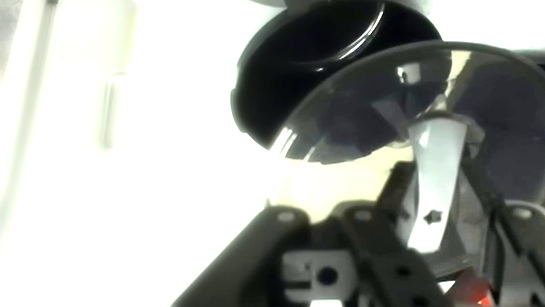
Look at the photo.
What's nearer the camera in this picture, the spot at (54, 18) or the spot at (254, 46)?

the spot at (254, 46)

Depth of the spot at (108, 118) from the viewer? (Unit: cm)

50.1 cm

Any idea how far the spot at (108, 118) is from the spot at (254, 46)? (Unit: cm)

30.9 cm

